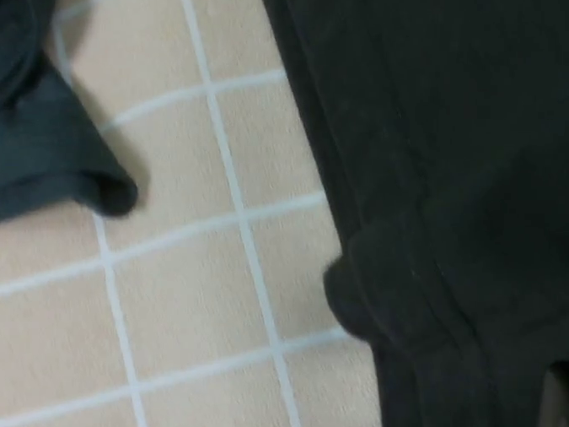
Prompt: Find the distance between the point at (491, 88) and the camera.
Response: 20.6 centimetres or so.

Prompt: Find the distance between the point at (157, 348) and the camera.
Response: 22.4 centimetres or so.

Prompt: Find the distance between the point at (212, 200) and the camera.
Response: 22.5 centimetres or so.

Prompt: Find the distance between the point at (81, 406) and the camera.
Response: 22.8 centimetres or so.

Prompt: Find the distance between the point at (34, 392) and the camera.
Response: 23.2 centimetres or so.

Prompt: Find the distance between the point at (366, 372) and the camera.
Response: 21.0 centimetres or so.

